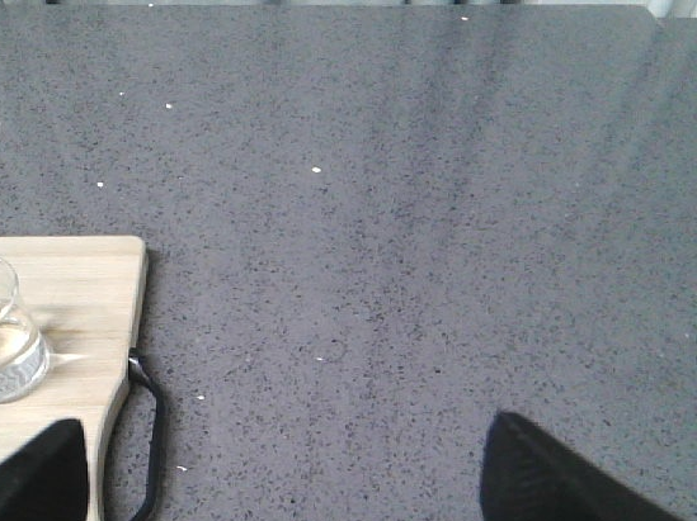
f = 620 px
Query: How far ahead, along the approach direction, is the cutting board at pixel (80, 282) from the gripper fingers, in centimeters?
Result: 23.9 cm
Query: Does the cutting board appear on the right-hand side relative to the gripper?
Result: no
